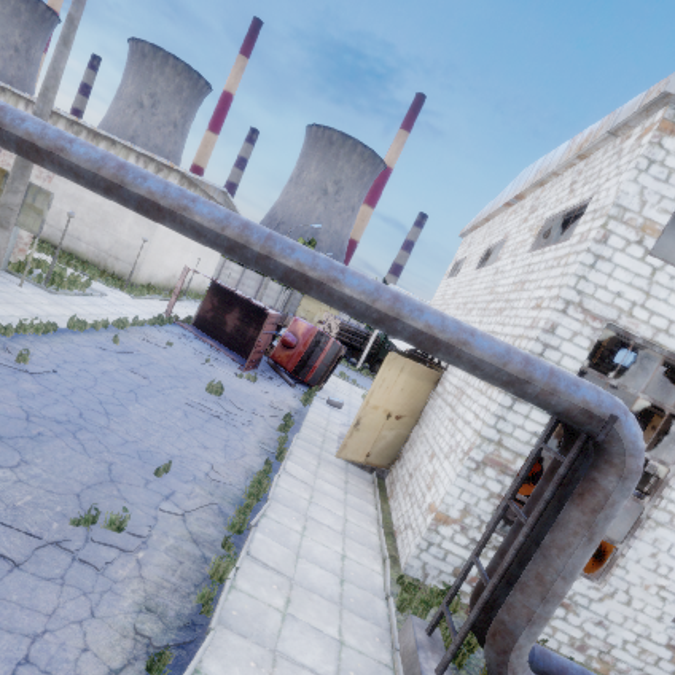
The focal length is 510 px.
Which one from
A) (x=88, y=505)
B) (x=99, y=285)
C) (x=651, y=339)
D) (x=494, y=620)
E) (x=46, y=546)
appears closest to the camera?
(x=46, y=546)

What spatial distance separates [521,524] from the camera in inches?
319

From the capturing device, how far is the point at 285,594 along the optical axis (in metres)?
8.45

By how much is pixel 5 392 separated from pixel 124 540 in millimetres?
5307

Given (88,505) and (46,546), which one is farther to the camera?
(88,505)

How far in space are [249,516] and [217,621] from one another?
358 cm

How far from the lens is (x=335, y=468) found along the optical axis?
1655 cm

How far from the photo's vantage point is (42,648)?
5.16m

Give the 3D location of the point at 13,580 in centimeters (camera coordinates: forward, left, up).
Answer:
(586, 413, -309)

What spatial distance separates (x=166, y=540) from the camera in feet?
27.1

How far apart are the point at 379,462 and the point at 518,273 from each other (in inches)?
295

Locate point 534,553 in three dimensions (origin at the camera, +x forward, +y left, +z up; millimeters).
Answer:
(7950, -3027, -3383)

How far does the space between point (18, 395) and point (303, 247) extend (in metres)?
8.05

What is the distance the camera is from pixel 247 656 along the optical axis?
21.7 ft

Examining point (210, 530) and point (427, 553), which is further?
point (427, 553)

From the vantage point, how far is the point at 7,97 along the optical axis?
32346 mm

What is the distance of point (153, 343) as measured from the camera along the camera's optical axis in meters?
21.2

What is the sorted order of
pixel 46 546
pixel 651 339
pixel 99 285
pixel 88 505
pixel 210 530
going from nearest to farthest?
pixel 46 546
pixel 88 505
pixel 210 530
pixel 651 339
pixel 99 285

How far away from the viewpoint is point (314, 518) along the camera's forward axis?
1202cm

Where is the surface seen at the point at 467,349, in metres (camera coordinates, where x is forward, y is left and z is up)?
(6.80, -1.65, -0.19)

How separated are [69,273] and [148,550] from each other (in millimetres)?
23936

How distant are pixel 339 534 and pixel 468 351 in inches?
276

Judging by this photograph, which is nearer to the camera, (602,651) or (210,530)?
(210,530)
